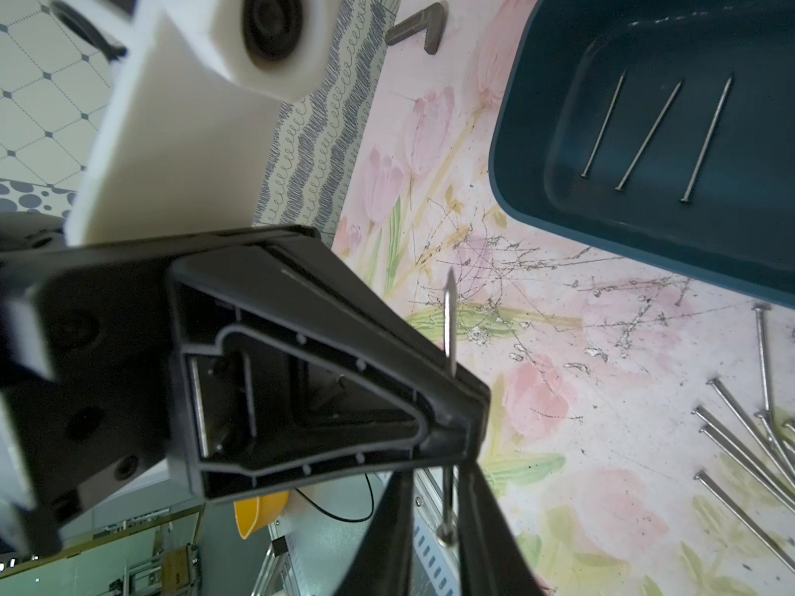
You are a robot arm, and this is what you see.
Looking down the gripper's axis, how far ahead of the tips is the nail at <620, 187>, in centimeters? 19 cm
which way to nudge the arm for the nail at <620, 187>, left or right right
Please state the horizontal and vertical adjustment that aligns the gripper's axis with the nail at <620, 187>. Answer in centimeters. 14 cm to the right; 4 cm up
